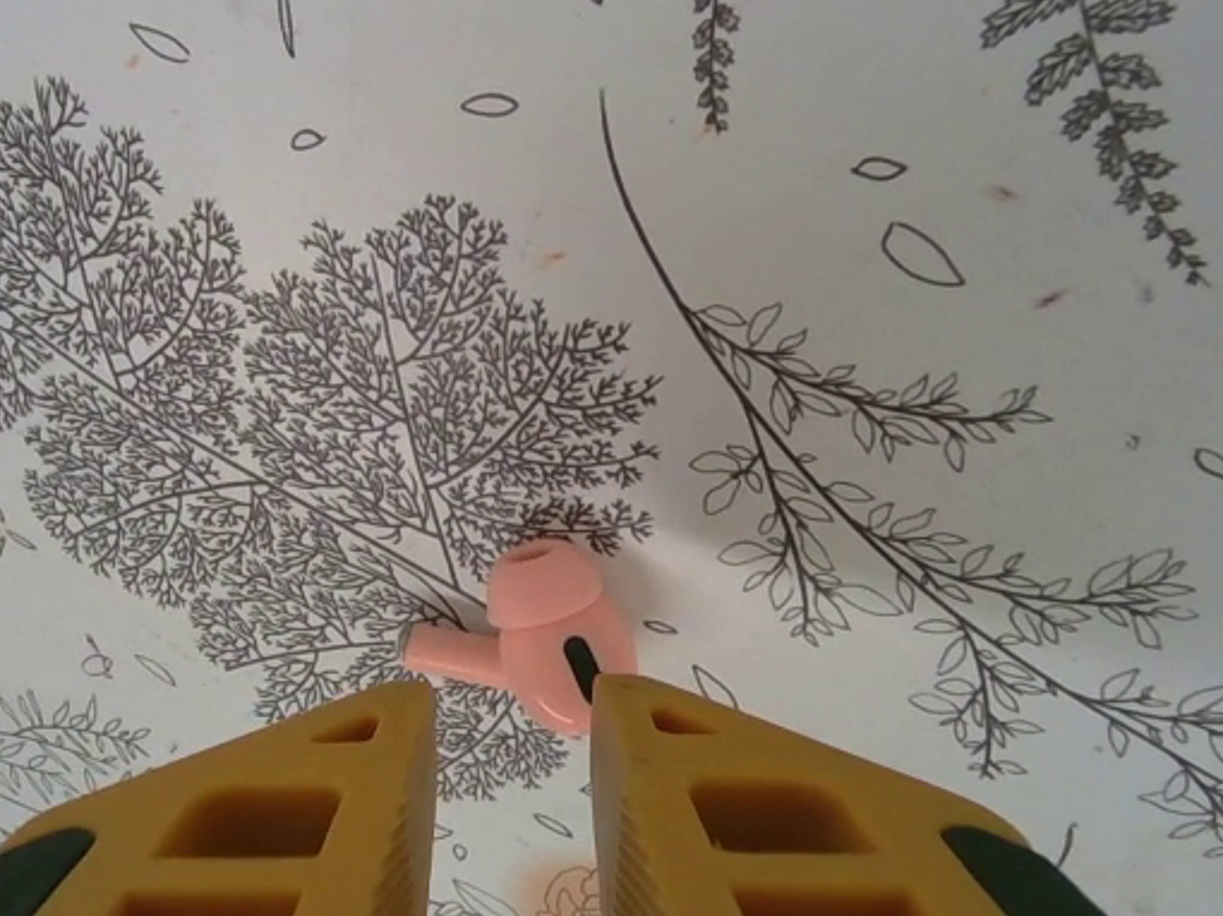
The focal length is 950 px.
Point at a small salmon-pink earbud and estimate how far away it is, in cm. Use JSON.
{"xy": [562, 634], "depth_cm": 10.8}
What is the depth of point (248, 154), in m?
0.105
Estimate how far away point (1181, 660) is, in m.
0.096
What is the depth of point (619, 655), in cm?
11.1
